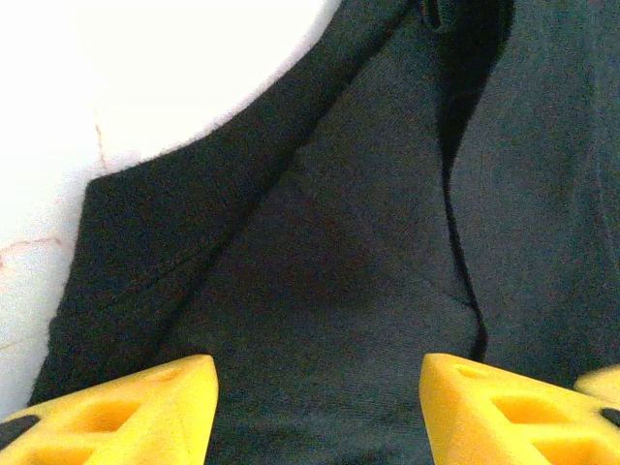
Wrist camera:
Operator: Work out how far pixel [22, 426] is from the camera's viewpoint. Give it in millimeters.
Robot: About 61 millimeters from the camera.
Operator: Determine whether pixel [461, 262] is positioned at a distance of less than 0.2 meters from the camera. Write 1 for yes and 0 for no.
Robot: 1
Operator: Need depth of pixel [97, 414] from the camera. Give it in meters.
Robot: It's roughly 0.071 meters from the lens.
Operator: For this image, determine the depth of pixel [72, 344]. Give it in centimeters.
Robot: 7.5 centimeters, roughly.
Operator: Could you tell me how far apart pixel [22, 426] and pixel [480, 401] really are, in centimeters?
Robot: Around 7.7 centimeters.
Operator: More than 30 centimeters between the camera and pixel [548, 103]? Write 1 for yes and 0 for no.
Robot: 0
